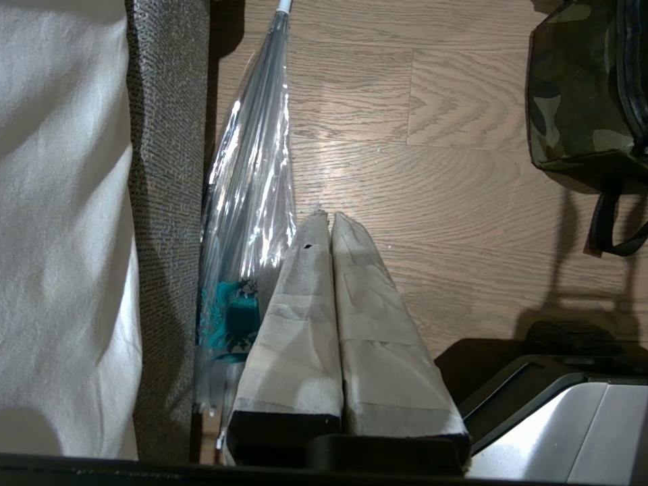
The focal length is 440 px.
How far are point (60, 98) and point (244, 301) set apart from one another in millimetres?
348

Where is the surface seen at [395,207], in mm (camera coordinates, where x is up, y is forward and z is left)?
(49, 622, -98)

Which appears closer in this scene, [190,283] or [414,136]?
[190,283]

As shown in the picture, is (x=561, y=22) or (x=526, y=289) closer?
(x=561, y=22)

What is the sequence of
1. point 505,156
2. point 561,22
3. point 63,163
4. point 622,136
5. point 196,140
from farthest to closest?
point 505,156 > point 561,22 > point 622,136 > point 196,140 > point 63,163

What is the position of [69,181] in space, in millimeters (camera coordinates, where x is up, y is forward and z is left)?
(29, 198, 121)

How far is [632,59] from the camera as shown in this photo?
1.514 ft

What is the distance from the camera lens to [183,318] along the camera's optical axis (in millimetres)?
422

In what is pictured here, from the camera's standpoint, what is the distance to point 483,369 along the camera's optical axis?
0.639 metres

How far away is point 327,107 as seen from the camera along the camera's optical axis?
612 mm

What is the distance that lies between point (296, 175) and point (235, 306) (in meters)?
0.208

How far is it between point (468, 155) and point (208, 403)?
1.565ft

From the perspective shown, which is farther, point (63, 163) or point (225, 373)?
point (225, 373)

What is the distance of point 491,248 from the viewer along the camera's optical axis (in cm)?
63.1

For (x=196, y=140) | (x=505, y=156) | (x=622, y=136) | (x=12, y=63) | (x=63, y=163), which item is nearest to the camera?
(x=12, y=63)

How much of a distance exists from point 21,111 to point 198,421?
50.9 cm

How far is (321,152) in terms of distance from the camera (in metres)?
0.613

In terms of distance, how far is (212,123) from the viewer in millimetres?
598

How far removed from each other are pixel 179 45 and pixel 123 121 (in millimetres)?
136

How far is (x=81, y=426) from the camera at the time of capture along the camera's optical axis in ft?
0.681

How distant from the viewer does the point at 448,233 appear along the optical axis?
2.059ft

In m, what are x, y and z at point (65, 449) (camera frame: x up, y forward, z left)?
(-0.099, 0.197, 0.124)

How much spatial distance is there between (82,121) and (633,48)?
0.512 m
